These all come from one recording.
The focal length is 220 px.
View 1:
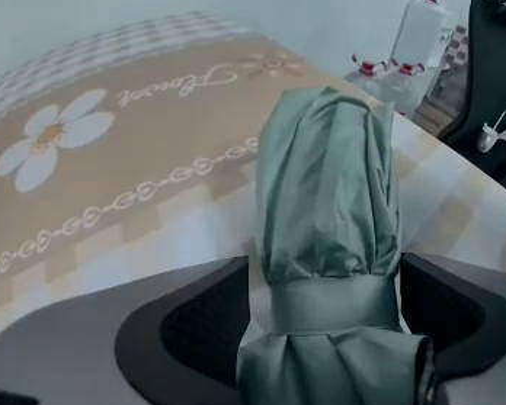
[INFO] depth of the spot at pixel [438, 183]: 15.6 cm
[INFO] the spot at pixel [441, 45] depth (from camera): 78.6 cm
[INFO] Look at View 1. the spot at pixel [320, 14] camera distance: 68.8 cm
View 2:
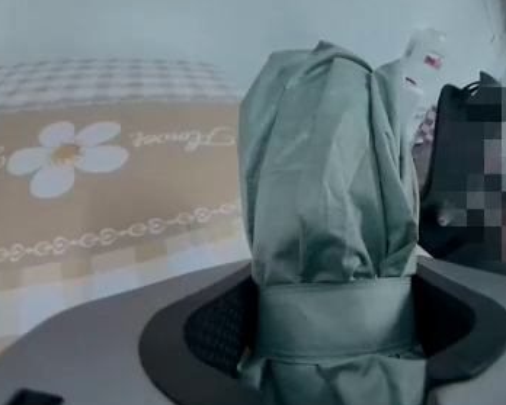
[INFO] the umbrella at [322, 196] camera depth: 8.5 cm
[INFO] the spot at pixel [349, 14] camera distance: 69.5 cm
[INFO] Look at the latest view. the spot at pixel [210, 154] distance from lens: 34.5 cm
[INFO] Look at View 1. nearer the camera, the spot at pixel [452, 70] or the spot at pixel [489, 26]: The spot at pixel [489, 26]
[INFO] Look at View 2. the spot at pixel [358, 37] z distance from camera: 80.8 cm
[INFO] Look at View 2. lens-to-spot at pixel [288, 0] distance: 59.7 cm
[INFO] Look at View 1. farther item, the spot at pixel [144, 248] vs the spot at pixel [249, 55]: The spot at pixel [249, 55]
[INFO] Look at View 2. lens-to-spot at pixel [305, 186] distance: 8.9 cm
